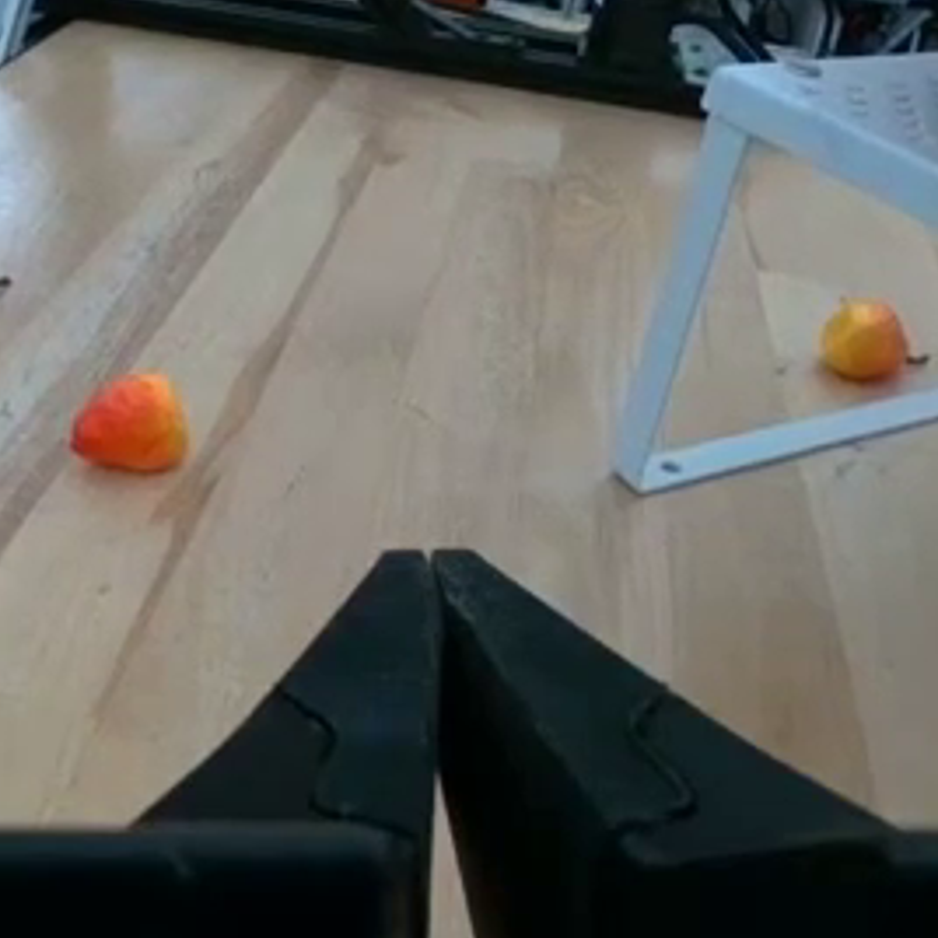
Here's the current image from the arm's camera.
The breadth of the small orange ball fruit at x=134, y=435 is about 0.033 m.
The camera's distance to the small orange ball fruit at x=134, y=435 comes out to 0.346 m.
